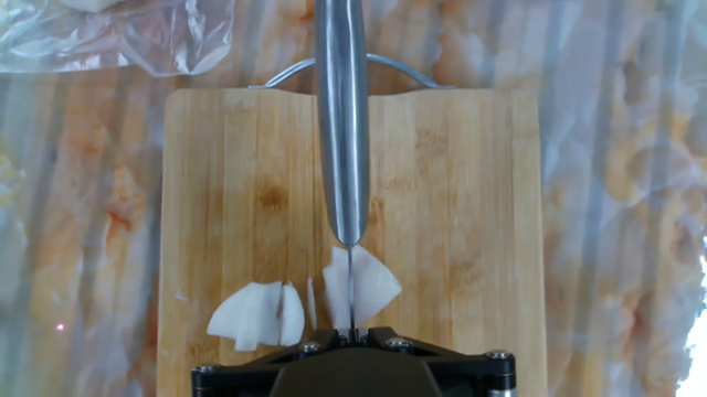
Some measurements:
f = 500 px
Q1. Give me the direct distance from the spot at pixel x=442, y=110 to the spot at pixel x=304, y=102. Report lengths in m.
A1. 0.087 m

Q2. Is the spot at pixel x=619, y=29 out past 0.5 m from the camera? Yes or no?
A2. No

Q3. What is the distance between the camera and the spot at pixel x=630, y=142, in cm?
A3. 32.8 cm

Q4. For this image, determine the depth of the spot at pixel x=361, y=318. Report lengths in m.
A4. 0.291 m

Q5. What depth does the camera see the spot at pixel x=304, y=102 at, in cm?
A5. 31.4 cm

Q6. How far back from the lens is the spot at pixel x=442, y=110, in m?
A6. 0.312 m

